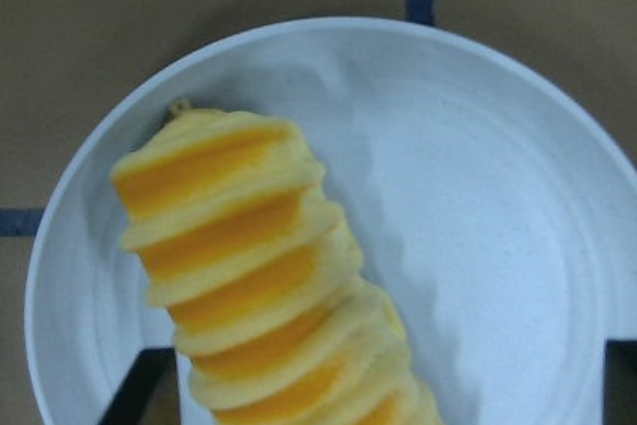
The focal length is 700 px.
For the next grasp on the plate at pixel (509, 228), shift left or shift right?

right

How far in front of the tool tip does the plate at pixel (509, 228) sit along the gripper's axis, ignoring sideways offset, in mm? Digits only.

64

